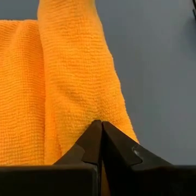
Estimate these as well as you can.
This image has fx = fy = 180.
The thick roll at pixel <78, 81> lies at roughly 10.8 centimeters from the camera.
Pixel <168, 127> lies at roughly 14.6 centimeters from the camera.
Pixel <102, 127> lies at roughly 9.6 centimeters from the camera.
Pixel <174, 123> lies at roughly 15.1 centimeters from the camera.
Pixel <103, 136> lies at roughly 8.9 centimeters from the camera.
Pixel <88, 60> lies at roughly 11.2 centimeters from the camera.
